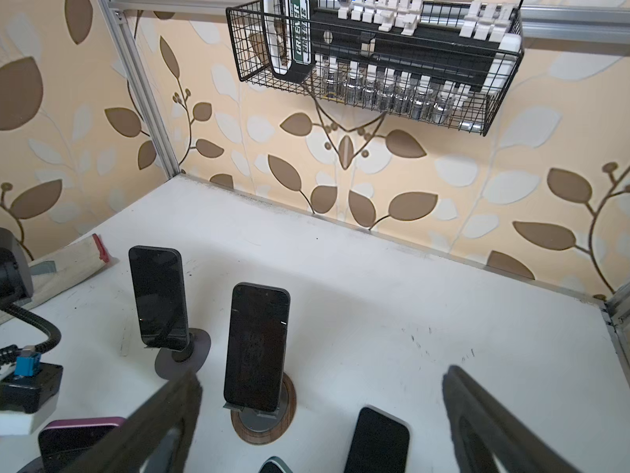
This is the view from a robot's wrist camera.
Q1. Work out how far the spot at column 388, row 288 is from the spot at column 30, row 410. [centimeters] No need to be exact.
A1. 50

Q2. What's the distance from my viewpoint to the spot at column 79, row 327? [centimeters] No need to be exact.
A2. 48

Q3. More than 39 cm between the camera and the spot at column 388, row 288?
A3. Yes.

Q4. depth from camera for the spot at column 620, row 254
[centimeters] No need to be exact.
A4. 47

